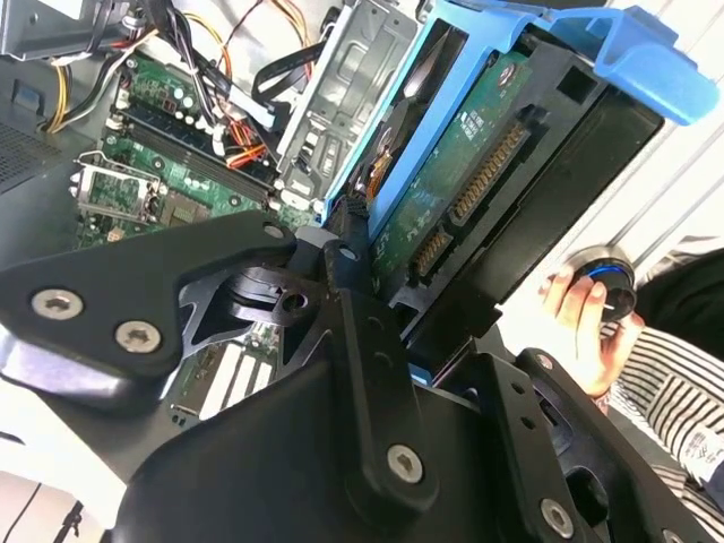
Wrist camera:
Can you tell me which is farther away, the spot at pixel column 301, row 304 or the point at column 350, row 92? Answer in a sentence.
The more distant is the point at column 350, row 92.

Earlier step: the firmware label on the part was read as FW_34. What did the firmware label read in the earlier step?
The firmware label read FW_34.

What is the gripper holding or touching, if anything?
It seems to be at the drive in the blue holder, but contact isn't clear.

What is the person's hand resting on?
The person's hand is on a round black knob with a blue ring.

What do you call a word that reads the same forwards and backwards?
A word that reads the same both ways is called a palindrome.

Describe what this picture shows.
A black robot gripper reaches into an open computer case with a green circuit board, cables and a drive in a blue holder, while a person in a striped top has a hand on a knob nearby.

